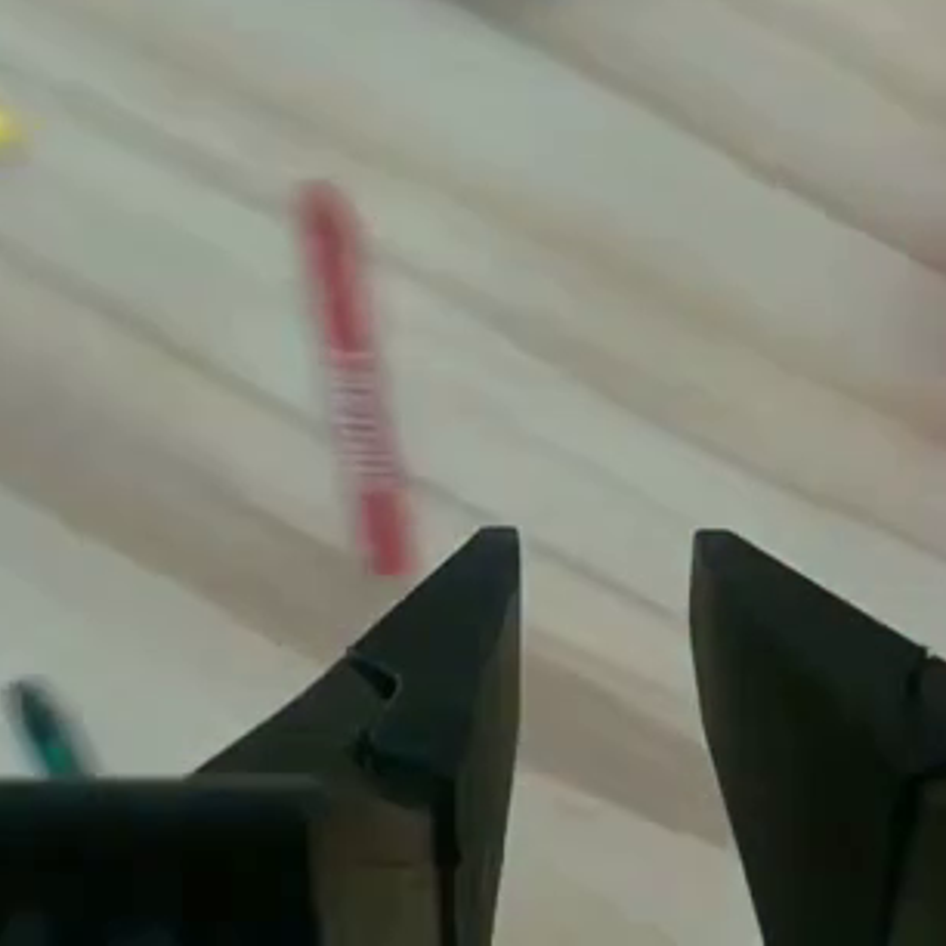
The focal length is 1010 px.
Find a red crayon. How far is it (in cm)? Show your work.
Location: (350, 421)
Edge pixels: (318, 184), (392, 576)
Span in the image = √((392 - 318)² + (576 - 184)²) = 399 px
True span ≈ 8.9 cm
Distance from the camera = focal length × true span / span in the image = 1010 × 8.9 / 399 = 22.5 cm
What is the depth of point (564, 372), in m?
0.22
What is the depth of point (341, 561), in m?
0.23
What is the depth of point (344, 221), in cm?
21.8
